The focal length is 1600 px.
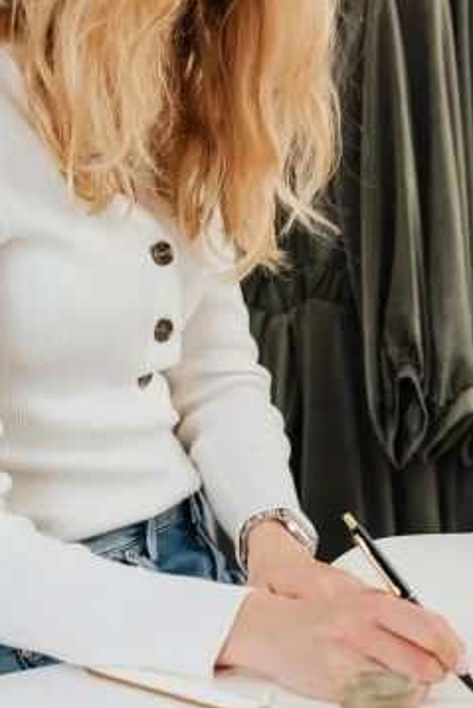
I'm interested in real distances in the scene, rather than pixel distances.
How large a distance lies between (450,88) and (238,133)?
0.48 m

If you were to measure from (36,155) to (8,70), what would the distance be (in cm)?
7

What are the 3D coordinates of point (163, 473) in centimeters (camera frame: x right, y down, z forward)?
(-6, 10, 139)

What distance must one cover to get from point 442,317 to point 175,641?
86cm

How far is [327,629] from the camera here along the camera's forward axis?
1061mm

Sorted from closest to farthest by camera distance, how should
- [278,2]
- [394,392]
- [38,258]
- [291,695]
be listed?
1. [291,695]
2. [38,258]
3. [278,2]
4. [394,392]

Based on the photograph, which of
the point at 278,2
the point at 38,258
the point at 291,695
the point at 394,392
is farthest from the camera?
the point at 394,392

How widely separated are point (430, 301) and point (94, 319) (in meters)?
0.70

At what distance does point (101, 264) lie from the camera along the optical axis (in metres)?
1.30

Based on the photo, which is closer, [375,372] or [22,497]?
[22,497]

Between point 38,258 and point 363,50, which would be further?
point 363,50

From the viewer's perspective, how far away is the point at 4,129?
1.24 m

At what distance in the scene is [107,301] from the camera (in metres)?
1.30

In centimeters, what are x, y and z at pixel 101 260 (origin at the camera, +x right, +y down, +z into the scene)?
(-11, -8, 131)

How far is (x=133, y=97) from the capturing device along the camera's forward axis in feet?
4.28

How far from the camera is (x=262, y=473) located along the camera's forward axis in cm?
146

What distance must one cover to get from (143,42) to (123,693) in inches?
20.5

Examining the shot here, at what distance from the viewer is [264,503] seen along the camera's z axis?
144 centimetres

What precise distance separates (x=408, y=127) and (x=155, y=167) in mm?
520

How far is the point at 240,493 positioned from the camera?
1450 mm

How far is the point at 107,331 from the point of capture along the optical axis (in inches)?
51.4

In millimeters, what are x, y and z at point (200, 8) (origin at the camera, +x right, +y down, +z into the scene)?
(-35, -331, 1522)

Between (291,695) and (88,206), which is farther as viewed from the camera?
(88,206)
